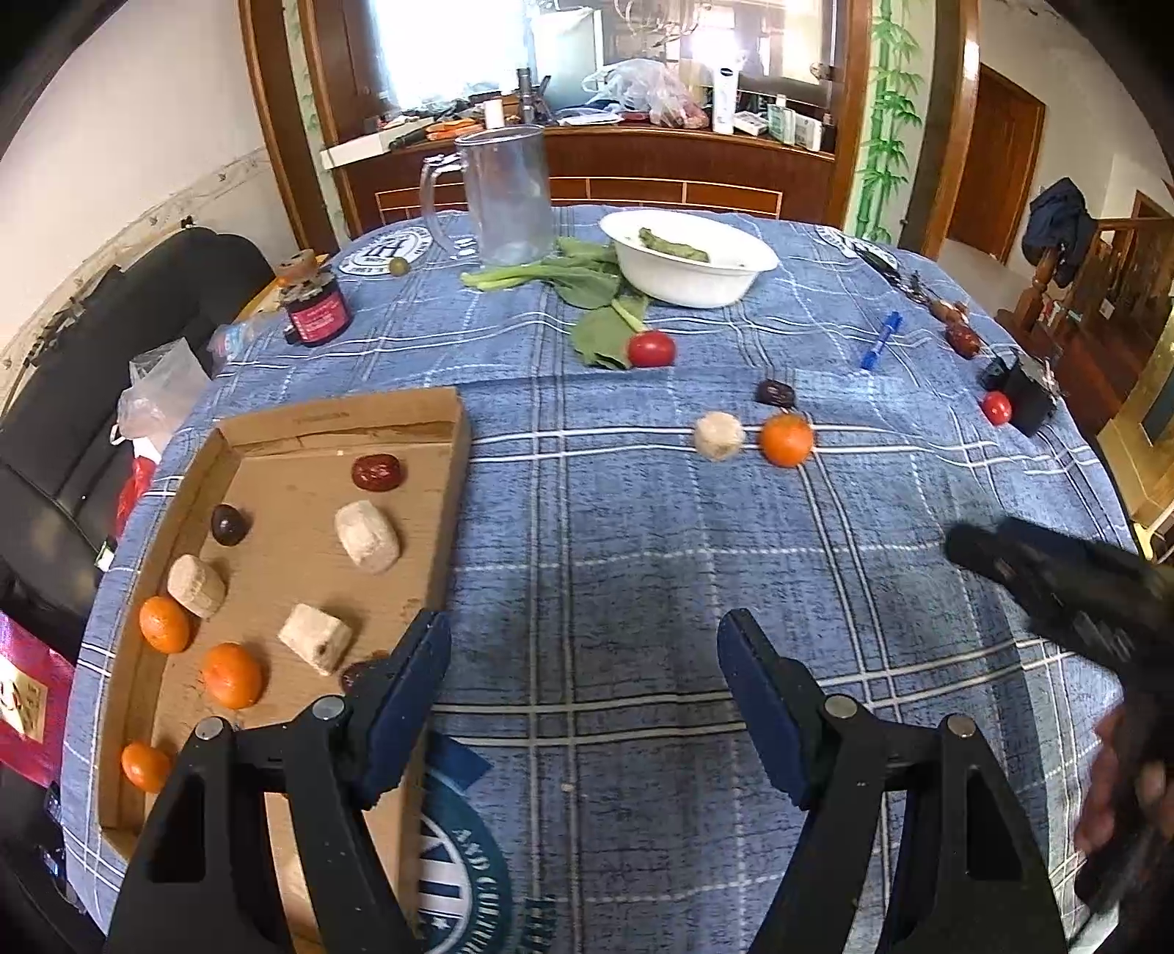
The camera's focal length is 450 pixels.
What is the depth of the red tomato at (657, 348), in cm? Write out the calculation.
True span ~ 3.2 cm
Opposite edges: (627, 348), (675, 348)
Span in the image = 675 - 627 = 48 px
Depth = focal length * true span / span in the image = 450 * 3.2 / 48 = 30.0 cm
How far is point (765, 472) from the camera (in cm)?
24.3
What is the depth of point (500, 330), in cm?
33.3
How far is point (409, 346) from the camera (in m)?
0.337
